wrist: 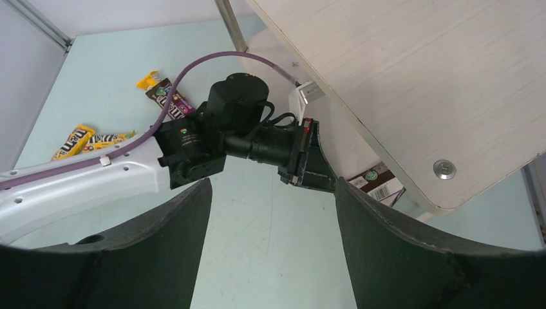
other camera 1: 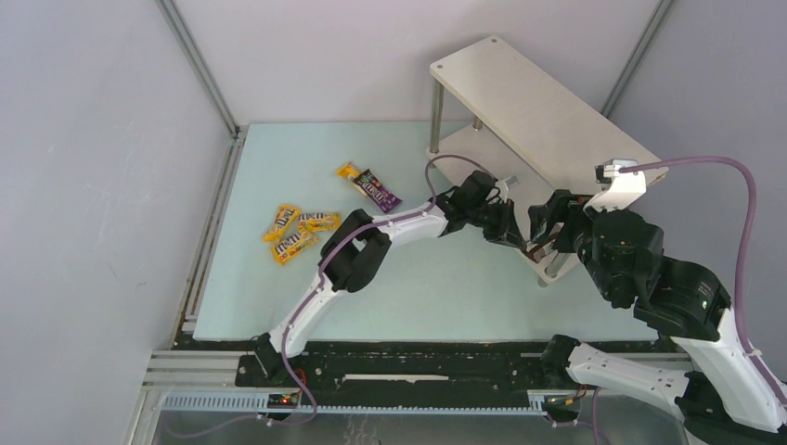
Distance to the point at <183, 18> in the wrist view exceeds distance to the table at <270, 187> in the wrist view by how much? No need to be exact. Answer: 23 centimetres.
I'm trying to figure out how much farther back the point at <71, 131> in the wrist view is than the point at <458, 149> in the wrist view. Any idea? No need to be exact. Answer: 54 centimetres.
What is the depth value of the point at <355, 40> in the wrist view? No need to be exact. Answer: 21 centimetres.
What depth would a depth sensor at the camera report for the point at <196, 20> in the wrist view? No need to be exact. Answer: 77 centimetres.
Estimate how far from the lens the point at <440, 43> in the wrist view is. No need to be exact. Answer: 19 centimetres.
